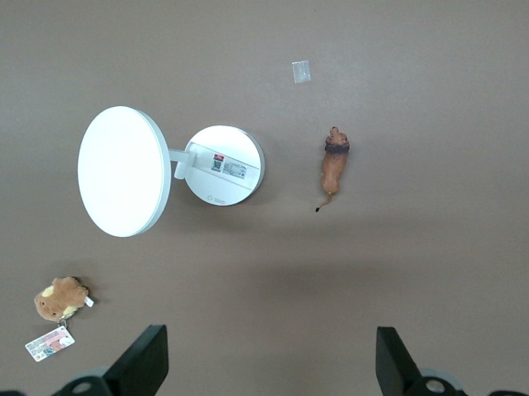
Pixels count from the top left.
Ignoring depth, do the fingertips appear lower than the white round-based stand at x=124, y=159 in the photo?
Yes.
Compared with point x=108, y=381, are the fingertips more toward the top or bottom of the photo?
The fingertips are closer to the top edge than point x=108, y=381.
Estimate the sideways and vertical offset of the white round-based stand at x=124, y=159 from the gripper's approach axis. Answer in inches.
It's 5.5 in left and 3.4 in up in the gripper's frame.
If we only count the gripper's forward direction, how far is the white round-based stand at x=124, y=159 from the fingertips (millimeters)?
The white round-based stand at x=124, y=159 is 154 mm ahead.
